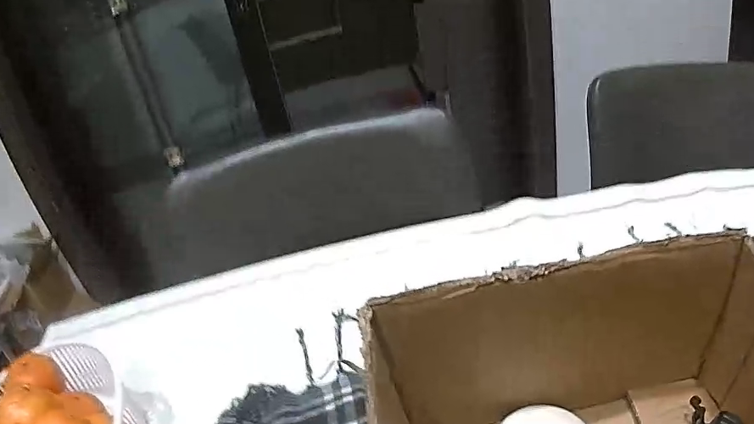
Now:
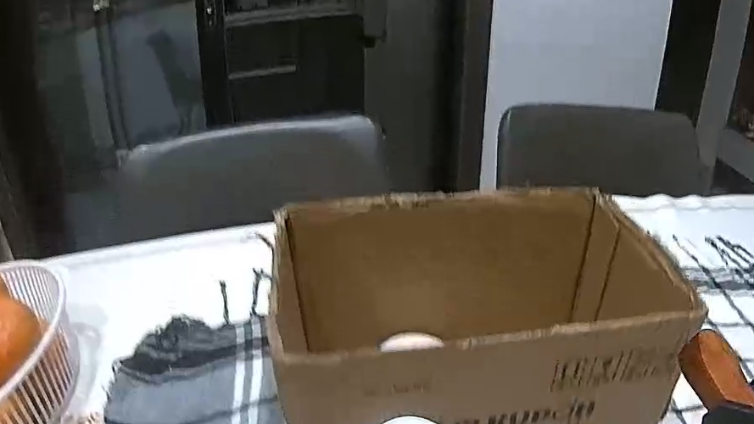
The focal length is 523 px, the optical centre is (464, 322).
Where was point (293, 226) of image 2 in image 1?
[380, 320]
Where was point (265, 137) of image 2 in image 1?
[322, 145]
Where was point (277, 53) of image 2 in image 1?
[320, 15]
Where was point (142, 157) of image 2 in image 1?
[187, 183]
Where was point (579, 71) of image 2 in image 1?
[648, 8]
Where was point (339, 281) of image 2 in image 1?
[445, 366]
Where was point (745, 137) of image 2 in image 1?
out of view
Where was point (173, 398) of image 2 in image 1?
out of view
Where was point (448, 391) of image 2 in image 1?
out of view
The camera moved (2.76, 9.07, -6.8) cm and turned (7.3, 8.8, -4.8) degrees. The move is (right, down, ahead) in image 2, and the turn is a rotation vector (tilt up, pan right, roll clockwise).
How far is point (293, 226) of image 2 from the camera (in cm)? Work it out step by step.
In image 1: (380, 320)
Lens distortion: too large to triangulate
Depth ≈ 32.7 cm
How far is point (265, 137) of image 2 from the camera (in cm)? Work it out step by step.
In image 1: (322, 145)
Lens distortion: too large to triangulate
Depth ≈ 59.6 cm
